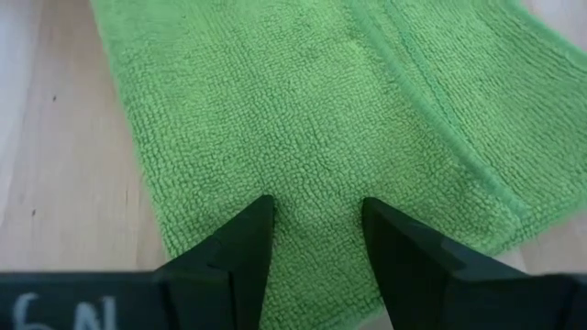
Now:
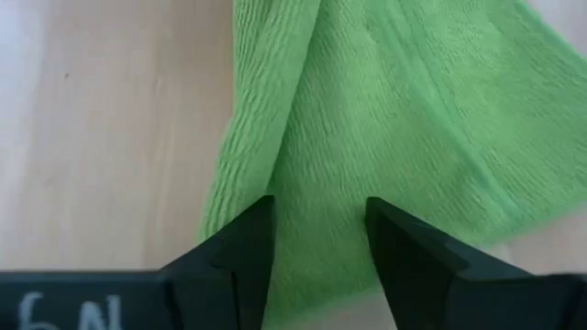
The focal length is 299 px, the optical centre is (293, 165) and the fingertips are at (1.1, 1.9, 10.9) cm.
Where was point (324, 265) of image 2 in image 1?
[326, 284]
